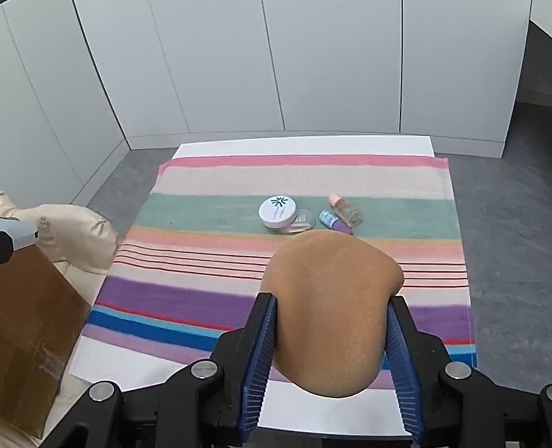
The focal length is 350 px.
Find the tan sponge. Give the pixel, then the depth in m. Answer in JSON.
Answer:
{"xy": [333, 321], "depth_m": 0.107}

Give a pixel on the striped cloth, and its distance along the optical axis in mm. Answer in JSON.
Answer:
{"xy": [190, 294], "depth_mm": 484}

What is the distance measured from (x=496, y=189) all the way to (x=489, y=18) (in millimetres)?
622

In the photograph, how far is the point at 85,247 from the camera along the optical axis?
0.578 m

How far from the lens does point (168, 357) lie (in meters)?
0.421

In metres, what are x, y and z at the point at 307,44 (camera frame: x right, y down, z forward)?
(0.093, -0.626, 1.099)

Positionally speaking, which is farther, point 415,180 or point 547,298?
point 547,298

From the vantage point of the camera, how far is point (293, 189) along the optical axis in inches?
23.31

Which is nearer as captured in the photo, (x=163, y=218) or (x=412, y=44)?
(x=163, y=218)

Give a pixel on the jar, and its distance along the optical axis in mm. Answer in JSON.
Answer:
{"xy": [278, 211], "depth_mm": 515}

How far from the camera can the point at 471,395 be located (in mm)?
59

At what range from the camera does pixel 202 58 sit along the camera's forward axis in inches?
49.03

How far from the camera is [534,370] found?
0.650 m

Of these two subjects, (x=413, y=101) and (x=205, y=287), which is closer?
(x=205, y=287)

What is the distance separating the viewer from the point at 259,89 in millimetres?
1293

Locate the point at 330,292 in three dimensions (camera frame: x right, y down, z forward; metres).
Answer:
(0.018, 0.023, 0.113)

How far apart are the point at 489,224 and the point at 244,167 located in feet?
2.738

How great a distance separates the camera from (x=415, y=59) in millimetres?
1024

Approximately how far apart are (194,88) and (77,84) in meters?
0.579

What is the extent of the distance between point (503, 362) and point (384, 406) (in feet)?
1.980
